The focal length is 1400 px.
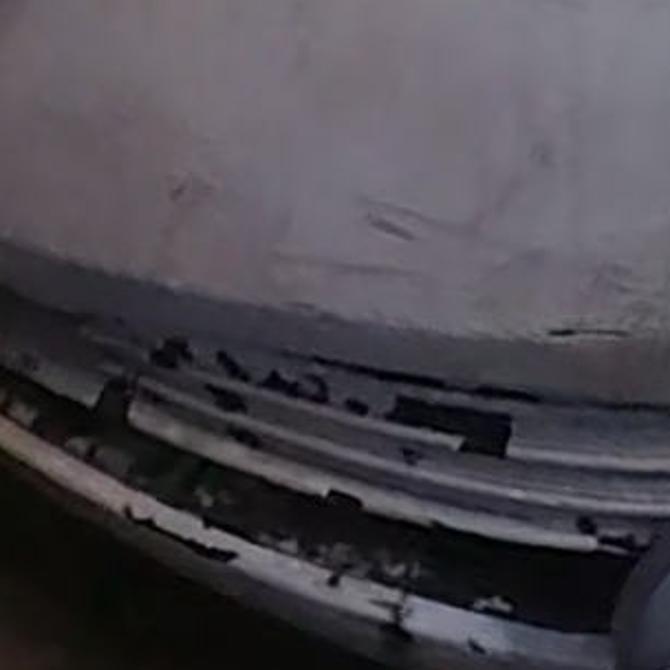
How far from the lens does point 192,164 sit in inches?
19.31

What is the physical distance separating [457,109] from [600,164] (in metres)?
0.046

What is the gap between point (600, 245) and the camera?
41.4 cm

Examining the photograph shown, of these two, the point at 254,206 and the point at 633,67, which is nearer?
the point at 633,67

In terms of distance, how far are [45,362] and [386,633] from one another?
0.722ft

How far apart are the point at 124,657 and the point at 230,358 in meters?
0.450

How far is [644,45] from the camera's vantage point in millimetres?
387

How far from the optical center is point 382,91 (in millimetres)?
430

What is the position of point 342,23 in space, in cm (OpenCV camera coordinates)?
(0.2, -9.3, 42.9)

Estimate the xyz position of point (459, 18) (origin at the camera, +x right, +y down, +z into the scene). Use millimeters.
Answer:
(36, -90, 408)

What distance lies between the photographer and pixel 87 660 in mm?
940

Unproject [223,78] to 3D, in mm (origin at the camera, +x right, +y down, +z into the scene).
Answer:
(-37, -85, 472)

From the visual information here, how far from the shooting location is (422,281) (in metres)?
0.449

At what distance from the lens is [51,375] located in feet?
2.210

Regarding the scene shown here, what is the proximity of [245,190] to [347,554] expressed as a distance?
176mm

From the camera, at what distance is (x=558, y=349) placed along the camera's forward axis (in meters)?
0.437

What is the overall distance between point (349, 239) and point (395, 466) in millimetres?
111

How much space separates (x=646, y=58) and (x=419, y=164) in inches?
3.09

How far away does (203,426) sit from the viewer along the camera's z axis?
23.45 inches
